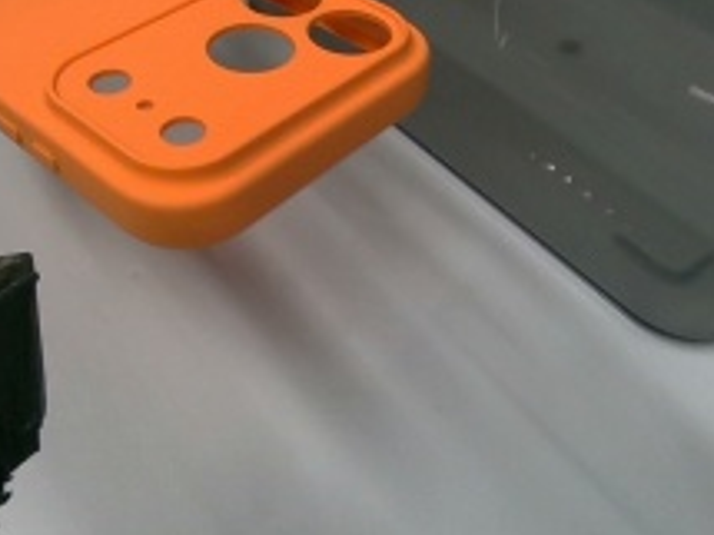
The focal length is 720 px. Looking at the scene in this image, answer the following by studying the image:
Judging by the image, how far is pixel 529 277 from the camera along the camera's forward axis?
0.205 m

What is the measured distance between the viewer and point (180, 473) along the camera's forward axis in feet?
0.553

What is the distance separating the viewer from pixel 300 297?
200 mm

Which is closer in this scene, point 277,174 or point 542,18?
point 277,174

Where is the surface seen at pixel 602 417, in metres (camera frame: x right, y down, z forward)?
(0.059, 0.036, 0.180)

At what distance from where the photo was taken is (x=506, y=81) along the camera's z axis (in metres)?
0.186

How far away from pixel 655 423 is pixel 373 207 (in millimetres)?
96

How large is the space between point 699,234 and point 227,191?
0.110 meters

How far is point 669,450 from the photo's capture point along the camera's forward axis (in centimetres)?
17.4

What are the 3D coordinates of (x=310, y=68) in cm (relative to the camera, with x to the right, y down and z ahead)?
(-0.9, -3.7, 13.0)

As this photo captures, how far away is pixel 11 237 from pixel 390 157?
4.74 inches

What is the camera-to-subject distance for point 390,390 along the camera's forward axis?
0.183 metres

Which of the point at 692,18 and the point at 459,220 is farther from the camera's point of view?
the point at 459,220

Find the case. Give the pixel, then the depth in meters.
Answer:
(154,48), 0.132 meters

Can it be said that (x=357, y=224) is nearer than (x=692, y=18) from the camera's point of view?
No

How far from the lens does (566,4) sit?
158 mm

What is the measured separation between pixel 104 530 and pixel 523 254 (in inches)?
5.14

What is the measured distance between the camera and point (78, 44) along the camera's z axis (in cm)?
13.5
